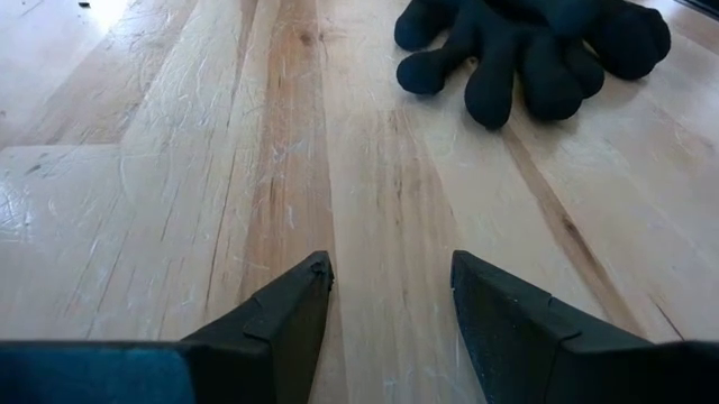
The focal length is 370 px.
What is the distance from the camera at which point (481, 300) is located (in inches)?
3.36

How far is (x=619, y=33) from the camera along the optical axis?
0.201 metres

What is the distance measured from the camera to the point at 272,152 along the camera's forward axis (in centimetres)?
15.2

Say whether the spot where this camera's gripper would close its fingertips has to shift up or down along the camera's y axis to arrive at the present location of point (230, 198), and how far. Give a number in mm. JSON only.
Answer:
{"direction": "up", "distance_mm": 22}

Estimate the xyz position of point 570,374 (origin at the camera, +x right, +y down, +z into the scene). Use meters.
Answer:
(0.032, 0.026, 0.056)

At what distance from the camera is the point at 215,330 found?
0.200 ft

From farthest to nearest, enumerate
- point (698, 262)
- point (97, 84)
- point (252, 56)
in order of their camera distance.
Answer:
1. point (252, 56)
2. point (97, 84)
3. point (698, 262)

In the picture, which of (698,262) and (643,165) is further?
(643,165)

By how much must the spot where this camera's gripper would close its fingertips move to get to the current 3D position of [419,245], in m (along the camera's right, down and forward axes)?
(0.009, -0.006, 0.013)

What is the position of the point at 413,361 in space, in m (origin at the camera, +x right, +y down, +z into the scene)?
(0.014, 0.042, 0.096)

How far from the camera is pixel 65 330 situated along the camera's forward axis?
3.82 inches

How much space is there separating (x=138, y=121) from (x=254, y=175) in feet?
0.222

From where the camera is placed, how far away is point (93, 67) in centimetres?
19.5

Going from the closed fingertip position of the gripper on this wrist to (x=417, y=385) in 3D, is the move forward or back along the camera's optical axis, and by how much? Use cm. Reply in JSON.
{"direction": "back", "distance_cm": 1.8}

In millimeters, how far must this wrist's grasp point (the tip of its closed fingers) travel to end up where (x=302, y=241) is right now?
33

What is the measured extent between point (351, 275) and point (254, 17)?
0.714 feet

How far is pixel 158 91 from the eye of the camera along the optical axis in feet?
0.594

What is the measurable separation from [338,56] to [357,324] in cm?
16.8

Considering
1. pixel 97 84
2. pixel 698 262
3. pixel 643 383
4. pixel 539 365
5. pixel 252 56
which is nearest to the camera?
pixel 643 383

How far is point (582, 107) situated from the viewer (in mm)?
189

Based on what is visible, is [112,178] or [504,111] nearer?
[112,178]

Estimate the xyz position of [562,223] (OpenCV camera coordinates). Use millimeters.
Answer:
(73, 7, 132)

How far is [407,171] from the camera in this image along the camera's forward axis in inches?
5.82

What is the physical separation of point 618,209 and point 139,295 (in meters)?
0.168

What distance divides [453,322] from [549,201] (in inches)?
2.68

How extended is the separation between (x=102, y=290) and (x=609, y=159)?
0.198 meters

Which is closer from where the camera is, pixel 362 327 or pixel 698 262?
pixel 362 327
